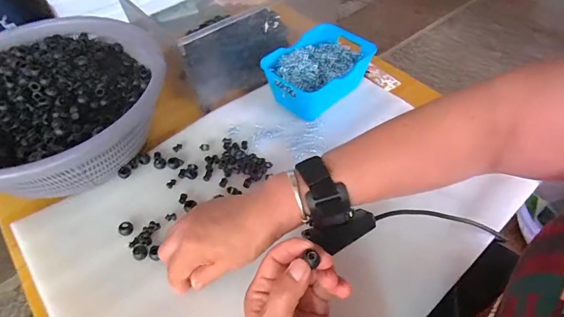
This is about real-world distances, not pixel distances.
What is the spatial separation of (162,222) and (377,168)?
25.7cm

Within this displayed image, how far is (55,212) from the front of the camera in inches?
17.05

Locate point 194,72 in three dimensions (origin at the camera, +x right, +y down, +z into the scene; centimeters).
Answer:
(-13.3, -13.0, 55.9)

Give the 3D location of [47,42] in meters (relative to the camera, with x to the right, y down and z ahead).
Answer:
(-0.320, -0.158, 0.507)

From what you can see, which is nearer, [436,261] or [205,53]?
[436,261]

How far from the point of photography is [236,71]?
600 millimetres

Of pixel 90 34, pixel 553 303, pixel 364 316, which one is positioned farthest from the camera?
pixel 90 34

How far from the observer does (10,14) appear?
1.51 m

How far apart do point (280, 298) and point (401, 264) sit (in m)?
0.17

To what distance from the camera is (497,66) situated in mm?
1456

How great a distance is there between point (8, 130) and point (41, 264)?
17.3 cm

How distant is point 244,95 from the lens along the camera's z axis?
57.1 centimetres

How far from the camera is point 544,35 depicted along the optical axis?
6.016 ft

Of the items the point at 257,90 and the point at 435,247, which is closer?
the point at 435,247

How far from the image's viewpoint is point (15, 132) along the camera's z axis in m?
0.44

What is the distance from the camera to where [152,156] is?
1.625ft

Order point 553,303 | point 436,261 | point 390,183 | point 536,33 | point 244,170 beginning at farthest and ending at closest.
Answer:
point 536,33 → point 244,170 → point 436,261 → point 390,183 → point 553,303

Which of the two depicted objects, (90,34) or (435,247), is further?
(90,34)

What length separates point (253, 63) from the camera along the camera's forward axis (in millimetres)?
610

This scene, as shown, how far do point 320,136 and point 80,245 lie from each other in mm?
318

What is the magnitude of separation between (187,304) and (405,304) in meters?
0.22

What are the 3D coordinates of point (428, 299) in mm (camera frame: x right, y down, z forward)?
(149, 144, 379)

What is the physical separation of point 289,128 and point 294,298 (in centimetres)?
28.3
